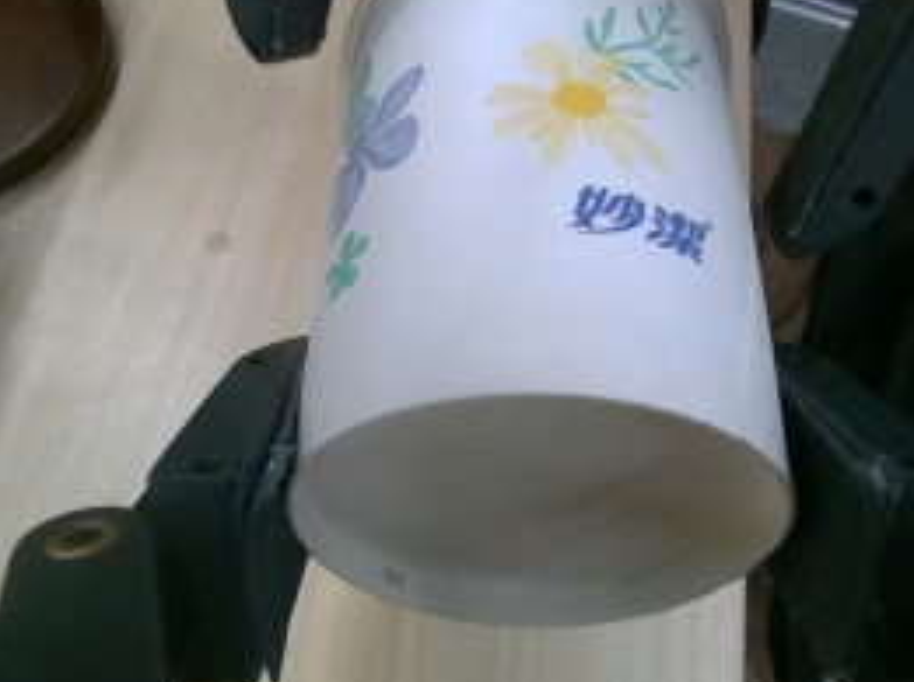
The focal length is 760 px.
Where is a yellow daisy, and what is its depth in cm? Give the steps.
Position in the image: (569, 106)
Edge pixels: (488, 100), (635, 106)
Span in the image = sqrt((635 - 488)**2 + (106 - 100)**2) = 147 px
Actual span ~ 1.4 cm
Depth = focal length * actual span / span in the image = 760 * 1.4 / 147 = 7.2 cm
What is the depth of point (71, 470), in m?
0.169
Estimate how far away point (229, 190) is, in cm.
20.2
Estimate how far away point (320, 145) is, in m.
0.212
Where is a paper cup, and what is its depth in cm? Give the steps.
Position in the image: (541, 484)
Edge pixels: (323, 274), (758, 274)
Span in the image = 758 - 323 = 435 px
Actual span ~ 4.3 cm
Depth = focal length * actual span / span in the image = 760 * 4.3 / 435 = 7.5 cm
